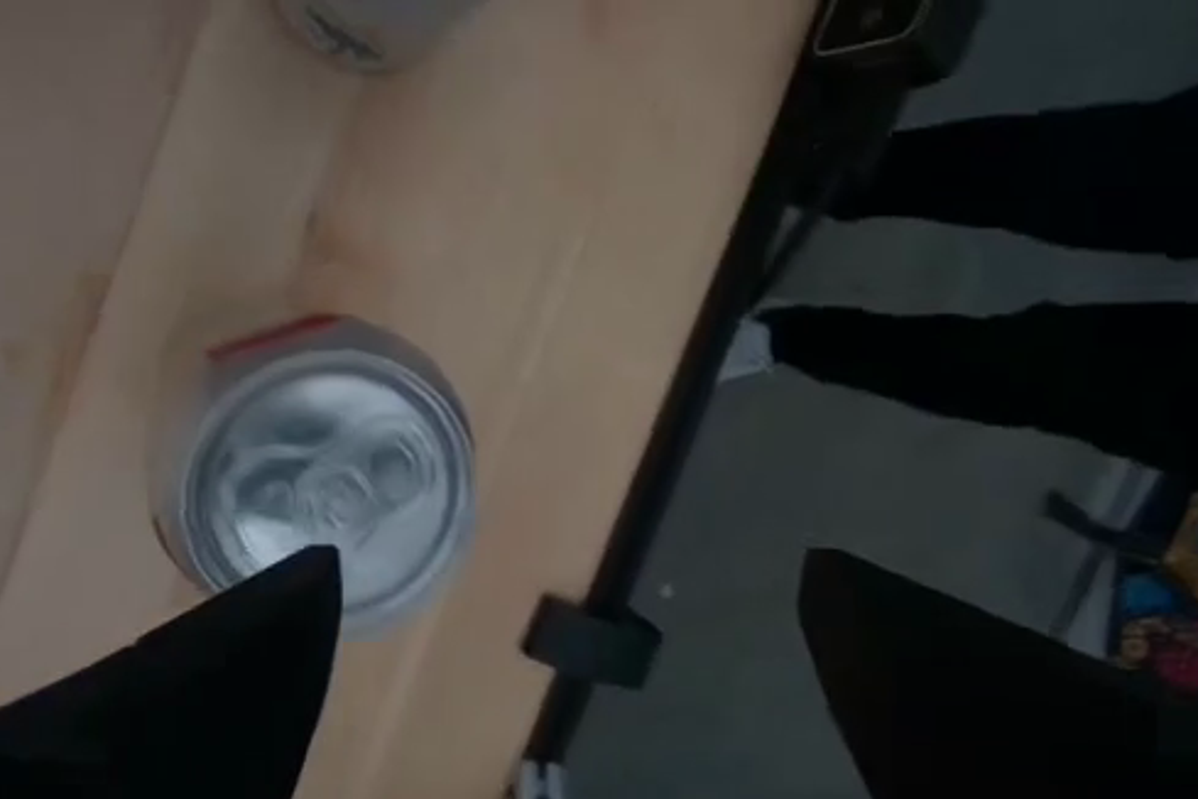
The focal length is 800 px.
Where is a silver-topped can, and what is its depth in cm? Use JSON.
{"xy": [319, 481], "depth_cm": 14.3}
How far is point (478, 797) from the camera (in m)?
0.321
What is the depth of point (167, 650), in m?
0.072
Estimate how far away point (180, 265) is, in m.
0.238
